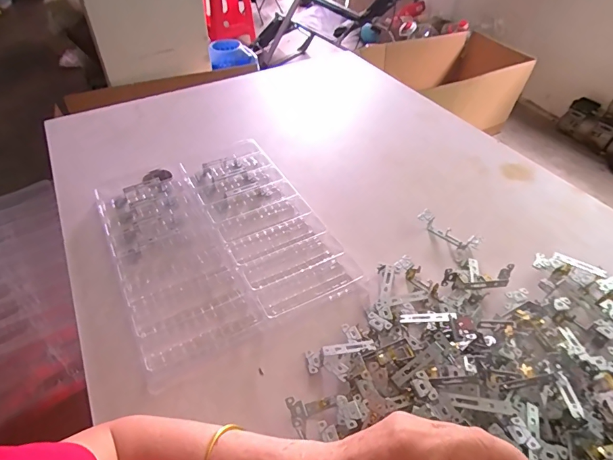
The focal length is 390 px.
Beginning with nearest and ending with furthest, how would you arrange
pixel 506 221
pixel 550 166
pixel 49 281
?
pixel 49 281 < pixel 506 221 < pixel 550 166

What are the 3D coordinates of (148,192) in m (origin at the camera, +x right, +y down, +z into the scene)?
(-0.310, -0.073, 0.738)

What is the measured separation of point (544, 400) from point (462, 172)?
47.3 centimetres

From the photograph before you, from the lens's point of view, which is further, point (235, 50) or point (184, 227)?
point (235, 50)

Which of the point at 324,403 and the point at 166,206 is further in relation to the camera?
the point at 166,206

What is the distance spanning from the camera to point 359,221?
2.430ft

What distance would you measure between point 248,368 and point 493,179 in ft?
2.007

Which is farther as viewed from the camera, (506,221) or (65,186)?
(65,186)

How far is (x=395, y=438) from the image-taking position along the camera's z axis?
26.7cm

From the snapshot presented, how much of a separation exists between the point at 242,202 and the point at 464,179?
44.9cm

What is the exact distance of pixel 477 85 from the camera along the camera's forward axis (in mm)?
2059

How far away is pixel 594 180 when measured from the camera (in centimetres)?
216.0

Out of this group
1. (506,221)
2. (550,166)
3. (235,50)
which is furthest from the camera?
(235,50)

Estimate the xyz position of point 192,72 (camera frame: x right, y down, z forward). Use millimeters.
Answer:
(-636, -873, 2118)

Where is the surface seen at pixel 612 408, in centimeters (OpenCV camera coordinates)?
(33.2, 19.5, 46.2)

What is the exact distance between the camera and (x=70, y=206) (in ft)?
2.554

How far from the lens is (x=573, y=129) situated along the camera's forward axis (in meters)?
2.476

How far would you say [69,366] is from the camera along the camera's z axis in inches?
26.60

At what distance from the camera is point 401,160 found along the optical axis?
890 mm

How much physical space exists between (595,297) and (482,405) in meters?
0.300

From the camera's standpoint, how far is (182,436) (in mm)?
338

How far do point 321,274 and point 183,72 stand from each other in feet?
6.201

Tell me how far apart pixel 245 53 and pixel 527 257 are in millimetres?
2299
